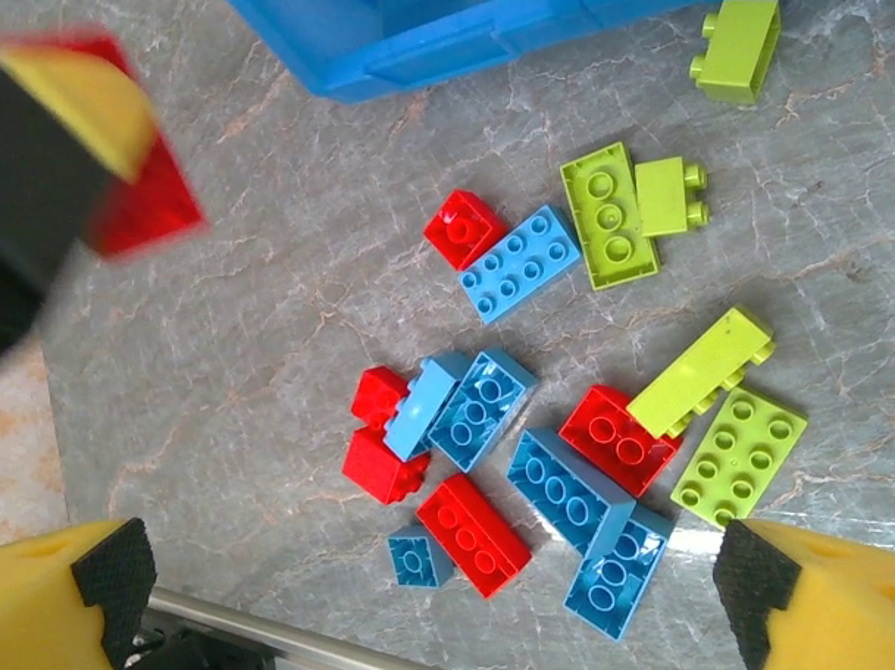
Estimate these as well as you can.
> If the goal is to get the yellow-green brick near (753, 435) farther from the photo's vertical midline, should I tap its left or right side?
left
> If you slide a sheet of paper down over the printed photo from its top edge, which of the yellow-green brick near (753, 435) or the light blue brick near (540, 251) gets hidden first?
the light blue brick
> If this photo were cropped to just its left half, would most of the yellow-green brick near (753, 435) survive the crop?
no
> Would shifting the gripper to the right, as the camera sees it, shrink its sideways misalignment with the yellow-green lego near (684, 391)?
yes
